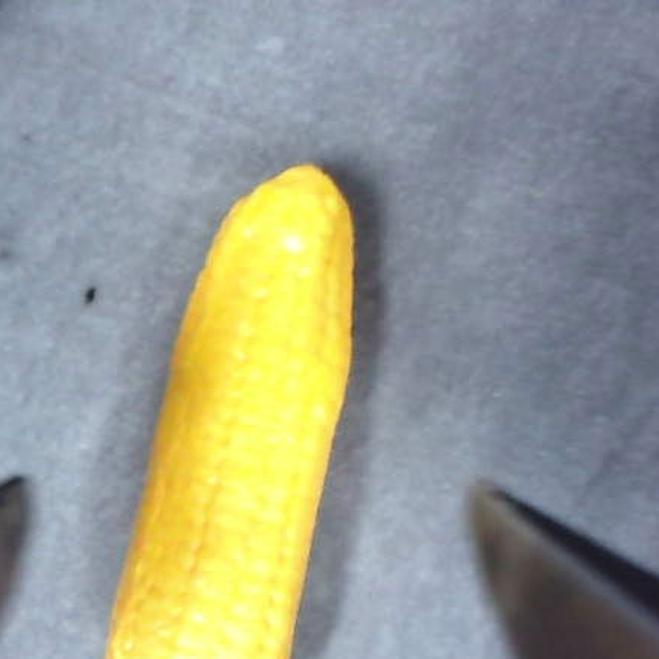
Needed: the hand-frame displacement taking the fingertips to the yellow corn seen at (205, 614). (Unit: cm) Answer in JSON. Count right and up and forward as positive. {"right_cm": -1.1, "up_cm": -2.6, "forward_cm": -0.4}
